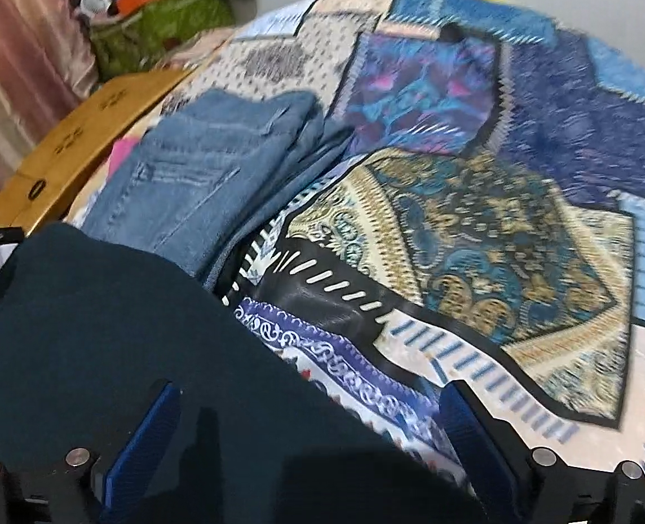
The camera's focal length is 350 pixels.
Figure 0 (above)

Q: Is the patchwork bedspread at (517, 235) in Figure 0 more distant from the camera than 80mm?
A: yep
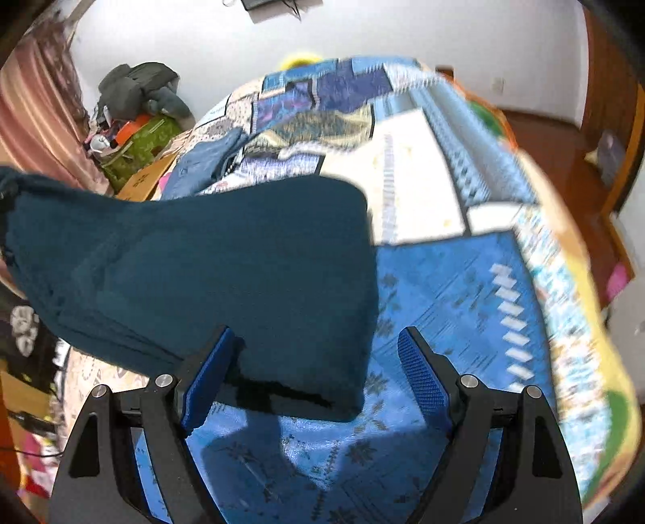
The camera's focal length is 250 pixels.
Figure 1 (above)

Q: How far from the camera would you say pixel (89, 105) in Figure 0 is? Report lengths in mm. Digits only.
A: 622
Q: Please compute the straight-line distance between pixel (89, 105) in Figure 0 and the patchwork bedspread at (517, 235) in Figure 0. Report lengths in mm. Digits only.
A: 862
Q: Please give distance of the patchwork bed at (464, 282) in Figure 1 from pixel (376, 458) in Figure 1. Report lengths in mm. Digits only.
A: 115
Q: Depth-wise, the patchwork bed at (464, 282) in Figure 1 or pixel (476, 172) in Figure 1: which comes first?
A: patchwork bed at (464, 282) in Figure 1
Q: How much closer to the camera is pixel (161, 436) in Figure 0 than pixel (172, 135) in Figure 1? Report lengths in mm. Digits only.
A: 1281
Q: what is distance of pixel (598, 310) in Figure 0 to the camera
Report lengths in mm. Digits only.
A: 176
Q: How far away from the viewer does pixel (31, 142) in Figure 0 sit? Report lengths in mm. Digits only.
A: 1056
